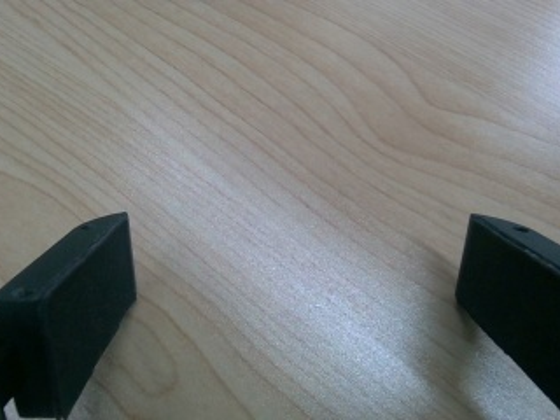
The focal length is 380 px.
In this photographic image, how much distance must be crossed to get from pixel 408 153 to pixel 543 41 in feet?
0.266

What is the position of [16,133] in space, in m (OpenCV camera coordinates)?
(-0.088, -0.026, 0.122)

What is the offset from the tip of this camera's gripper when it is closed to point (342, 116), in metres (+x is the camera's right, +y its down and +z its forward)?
(0.018, -0.040, 0.017)

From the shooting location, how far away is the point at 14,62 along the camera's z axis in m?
0.137

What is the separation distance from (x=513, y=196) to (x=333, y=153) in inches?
2.18

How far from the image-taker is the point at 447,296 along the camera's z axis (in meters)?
0.103

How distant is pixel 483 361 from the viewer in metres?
0.096

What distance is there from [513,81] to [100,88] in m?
0.148

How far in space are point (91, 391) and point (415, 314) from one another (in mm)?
83

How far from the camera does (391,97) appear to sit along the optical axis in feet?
0.442

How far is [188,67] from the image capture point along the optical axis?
138 millimetres

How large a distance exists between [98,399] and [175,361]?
20mm

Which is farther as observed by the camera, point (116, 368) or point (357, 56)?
point (357, 56)

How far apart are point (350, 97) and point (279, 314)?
7.9 cm

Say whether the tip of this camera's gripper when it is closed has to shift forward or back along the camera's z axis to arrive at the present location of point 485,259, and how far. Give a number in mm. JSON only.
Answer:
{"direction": "back", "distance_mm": 32}

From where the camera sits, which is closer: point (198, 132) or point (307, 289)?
point (307, 289)

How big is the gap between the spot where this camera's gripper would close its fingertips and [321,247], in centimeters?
1.0

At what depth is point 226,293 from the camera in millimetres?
101

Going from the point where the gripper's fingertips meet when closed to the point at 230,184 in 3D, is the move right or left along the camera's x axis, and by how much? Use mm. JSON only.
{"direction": "left", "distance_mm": 19}

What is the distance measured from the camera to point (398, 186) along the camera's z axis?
11.8 centimetres

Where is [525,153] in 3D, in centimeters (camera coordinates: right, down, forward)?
(7.9, -1.8, 12.5)

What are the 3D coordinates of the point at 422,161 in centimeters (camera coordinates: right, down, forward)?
(4.5, -1.5, 12.2)

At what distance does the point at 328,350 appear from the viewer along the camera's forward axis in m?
0.095

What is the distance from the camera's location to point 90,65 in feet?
0.451

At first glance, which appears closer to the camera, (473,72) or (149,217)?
(149,217)
